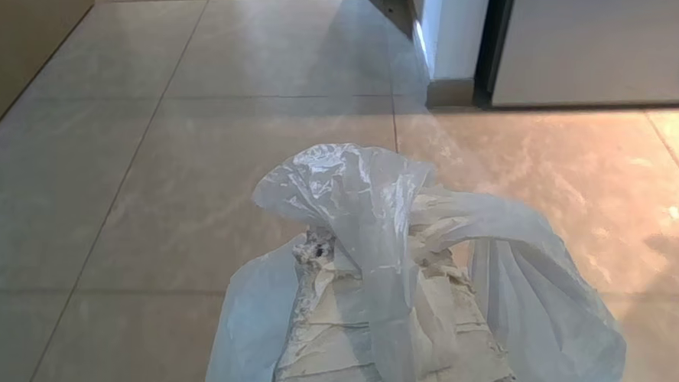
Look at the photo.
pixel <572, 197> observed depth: 105.3 cm
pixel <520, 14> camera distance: 110.1 cm
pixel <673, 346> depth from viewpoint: 80.5 cm
